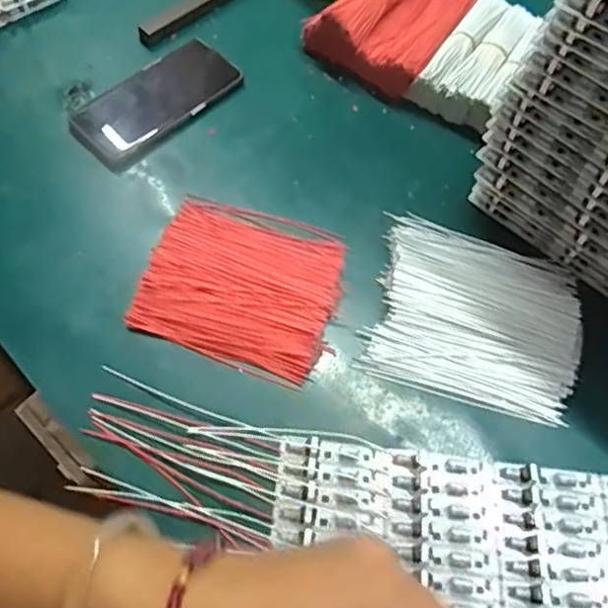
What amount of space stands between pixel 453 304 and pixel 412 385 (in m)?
0.071

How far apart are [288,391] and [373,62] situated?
0.327m

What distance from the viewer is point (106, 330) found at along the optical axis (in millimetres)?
478

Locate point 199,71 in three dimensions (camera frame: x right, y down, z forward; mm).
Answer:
(-102, -225, 591)

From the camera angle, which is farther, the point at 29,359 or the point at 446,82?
the point at 446,82

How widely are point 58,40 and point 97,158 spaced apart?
16.6 cm

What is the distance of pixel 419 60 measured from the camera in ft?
1.908

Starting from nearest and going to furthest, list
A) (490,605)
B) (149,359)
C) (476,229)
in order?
(490,605) → (149,359) → (476,229)

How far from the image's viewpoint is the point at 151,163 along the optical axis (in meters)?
0.558

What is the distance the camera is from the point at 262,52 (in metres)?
0.625

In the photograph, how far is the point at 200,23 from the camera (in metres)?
0.635

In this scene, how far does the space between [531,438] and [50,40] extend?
0.577 metres

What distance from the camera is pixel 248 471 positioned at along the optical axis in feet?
1.449

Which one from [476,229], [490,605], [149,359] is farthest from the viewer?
[476,229]

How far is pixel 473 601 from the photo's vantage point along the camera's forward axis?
16.44 inches

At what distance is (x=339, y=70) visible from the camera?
623 mm

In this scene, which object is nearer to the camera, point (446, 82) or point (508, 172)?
point (508, 172)

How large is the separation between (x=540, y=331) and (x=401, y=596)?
287 mm

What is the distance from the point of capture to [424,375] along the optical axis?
1.581ft

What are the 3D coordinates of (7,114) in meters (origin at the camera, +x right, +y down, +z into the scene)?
(-0.276, -0.177, 0.561)

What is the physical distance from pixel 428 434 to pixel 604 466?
129 millimetres

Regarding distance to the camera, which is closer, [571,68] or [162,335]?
[571,68]

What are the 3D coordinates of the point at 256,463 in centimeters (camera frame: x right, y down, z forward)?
(-3.4, 11.0, 44.4)
